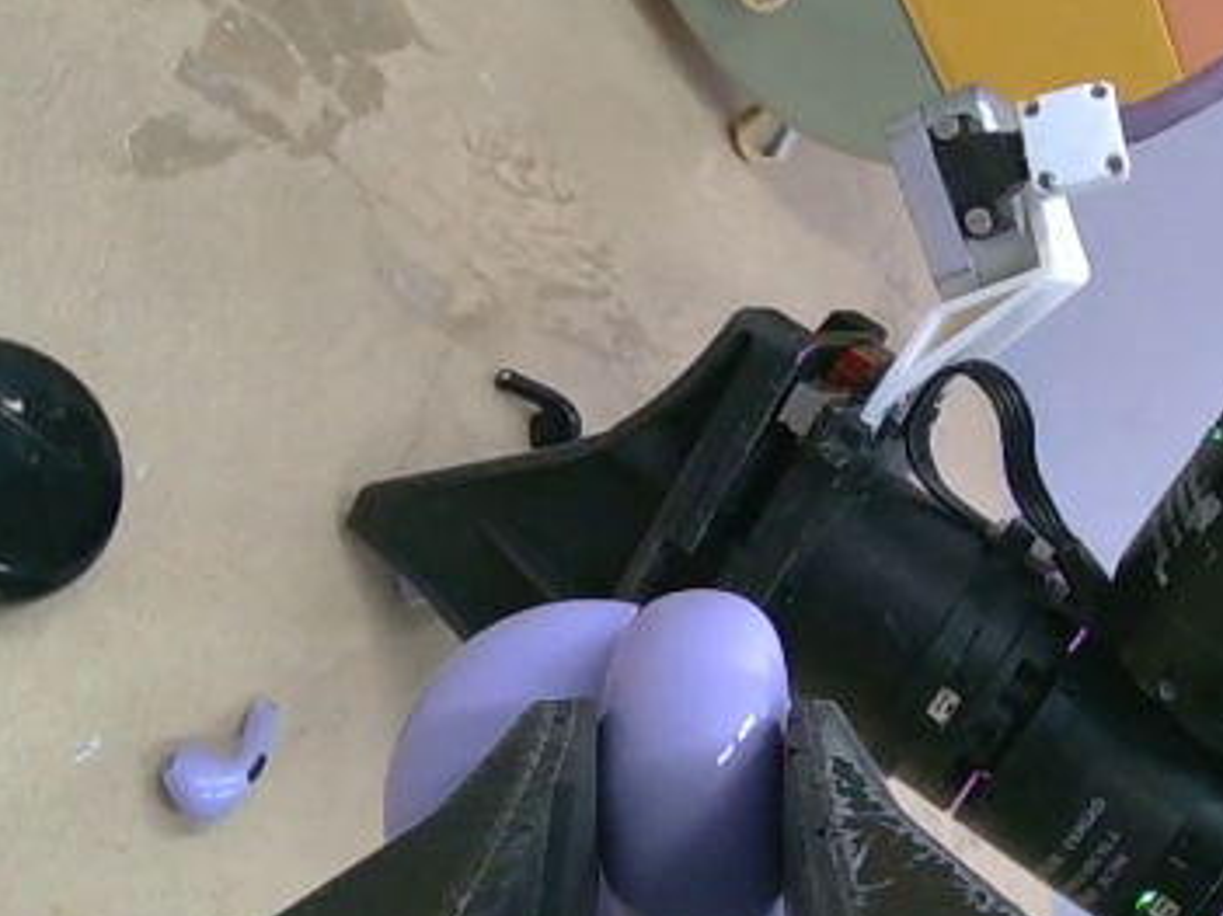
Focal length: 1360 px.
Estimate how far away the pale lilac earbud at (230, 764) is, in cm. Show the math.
True size ≈ 2.5 cm
Edge pixels: (171, 800), (275, 737)
Apparent size = √((275 - 171)² + (800 - 737)²) = 122 px
Depth = focal length · true size / apparent size = 1360 · 2.5 / 122 = 27.9 cm
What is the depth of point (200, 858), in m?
0.283
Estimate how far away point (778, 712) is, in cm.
14.7
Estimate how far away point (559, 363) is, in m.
0.423
